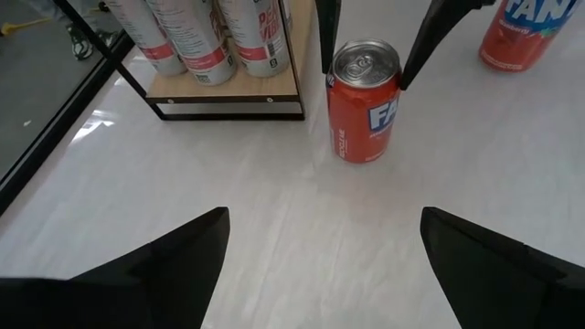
### Getting the can at pixel (362, 80) to the light wooden board at pixel (177, 88) means moving it which way on screen, right or left?
Left.

### The can at pixel (362, 80) is the target. Does the light wooden board at pixel (177, 88) need to go farther from the camera or closer to it to reach it? Answer with one word.
Closer.

### Estimate the width of the can at pixel (362, 80): is it below 0.03 m?
No.

